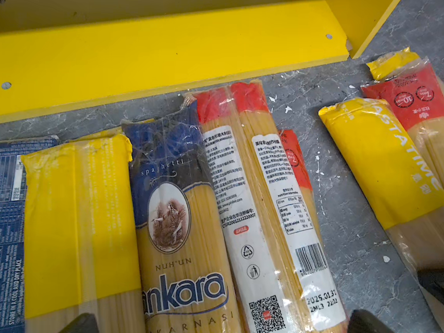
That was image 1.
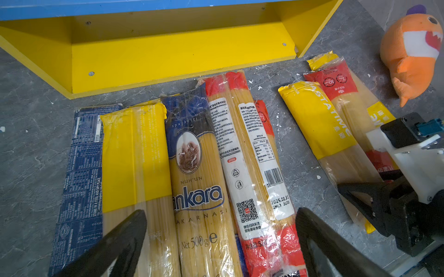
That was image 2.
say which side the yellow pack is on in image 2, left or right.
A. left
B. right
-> B. right
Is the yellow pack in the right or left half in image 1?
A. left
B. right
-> B. right
